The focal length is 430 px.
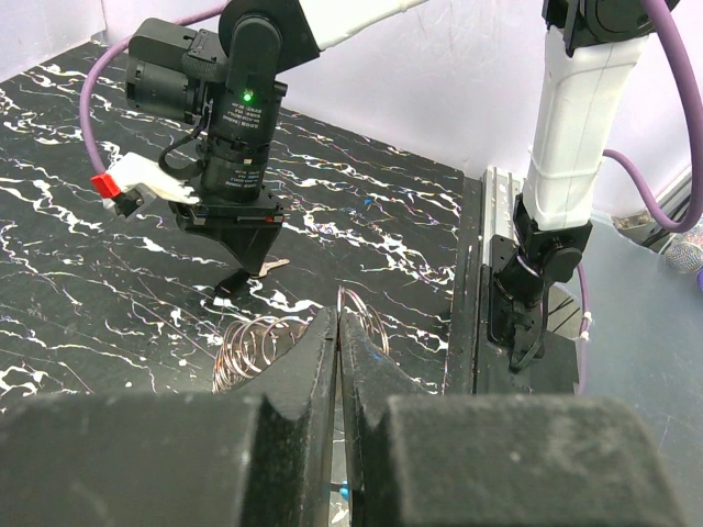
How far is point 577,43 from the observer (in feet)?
1.028

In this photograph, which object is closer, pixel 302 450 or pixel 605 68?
pixel 302 450

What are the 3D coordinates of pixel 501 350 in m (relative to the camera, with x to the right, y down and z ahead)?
(0.189, 0.100, 0.514)

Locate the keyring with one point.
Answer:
[370,316]

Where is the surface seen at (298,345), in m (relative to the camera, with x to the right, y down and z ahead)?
(-0.011, 0.019, 0.106)

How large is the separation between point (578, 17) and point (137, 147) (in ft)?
1.770

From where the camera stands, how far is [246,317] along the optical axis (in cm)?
45.6

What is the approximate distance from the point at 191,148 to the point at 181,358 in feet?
1.121

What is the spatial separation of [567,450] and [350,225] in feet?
1.853

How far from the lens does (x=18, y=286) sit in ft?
1.372

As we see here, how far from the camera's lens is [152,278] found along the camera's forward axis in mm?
461

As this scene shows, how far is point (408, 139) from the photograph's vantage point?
76.3 centimetres

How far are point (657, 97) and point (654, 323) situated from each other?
33.2 centimetres

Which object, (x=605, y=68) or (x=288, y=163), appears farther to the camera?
(x=288, y=163)

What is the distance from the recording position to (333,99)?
0.747 m

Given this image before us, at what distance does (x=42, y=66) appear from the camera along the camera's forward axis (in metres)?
0.668

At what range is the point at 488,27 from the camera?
0.619 m

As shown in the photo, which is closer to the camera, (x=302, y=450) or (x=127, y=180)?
(x=302, y=450)
